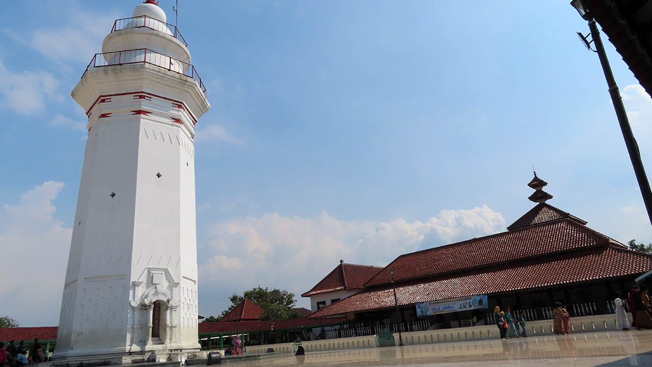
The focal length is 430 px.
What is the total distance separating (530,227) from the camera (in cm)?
2419

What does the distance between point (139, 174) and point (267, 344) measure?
14870 mm

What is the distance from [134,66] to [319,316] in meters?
17.8

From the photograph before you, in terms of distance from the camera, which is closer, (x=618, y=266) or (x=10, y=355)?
(x=10, y=355)

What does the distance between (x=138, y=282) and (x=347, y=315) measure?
17298 millimetres

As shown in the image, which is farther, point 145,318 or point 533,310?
point 533,310

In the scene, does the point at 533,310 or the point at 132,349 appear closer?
the point at 132,349

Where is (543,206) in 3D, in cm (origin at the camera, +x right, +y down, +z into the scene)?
(1612, 169, 3161)

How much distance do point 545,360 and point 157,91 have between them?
13.6 meters

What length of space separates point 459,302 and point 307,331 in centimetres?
1595

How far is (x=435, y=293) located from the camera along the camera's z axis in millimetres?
22156

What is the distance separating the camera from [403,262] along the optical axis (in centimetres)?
2873

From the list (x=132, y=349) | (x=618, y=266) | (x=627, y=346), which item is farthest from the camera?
(x=618, y=266)

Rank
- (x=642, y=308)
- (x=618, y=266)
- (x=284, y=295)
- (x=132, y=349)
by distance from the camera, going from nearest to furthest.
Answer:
(x=642, y=308)
(x=132, y=349)
(x=618, y=266)
(x=284, y=295)

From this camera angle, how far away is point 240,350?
18.3m

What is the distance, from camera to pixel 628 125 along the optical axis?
508cm

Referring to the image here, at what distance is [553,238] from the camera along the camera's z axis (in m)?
21.9

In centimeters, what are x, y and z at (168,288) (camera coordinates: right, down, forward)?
(-479, 318, 1295)

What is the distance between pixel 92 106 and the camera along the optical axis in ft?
49.4

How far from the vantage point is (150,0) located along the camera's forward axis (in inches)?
666

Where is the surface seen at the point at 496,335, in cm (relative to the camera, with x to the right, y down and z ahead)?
(662, 589, 1653)

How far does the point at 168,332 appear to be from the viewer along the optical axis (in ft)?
41.7

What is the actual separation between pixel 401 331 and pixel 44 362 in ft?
50.1
